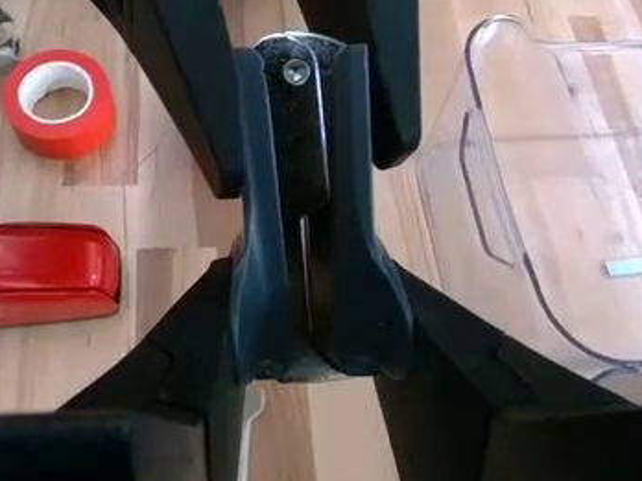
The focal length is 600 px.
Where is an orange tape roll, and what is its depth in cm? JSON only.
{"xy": [71, 135], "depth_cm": 33.6}
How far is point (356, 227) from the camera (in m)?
0.09
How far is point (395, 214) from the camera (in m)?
0.36
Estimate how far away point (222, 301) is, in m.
0.09
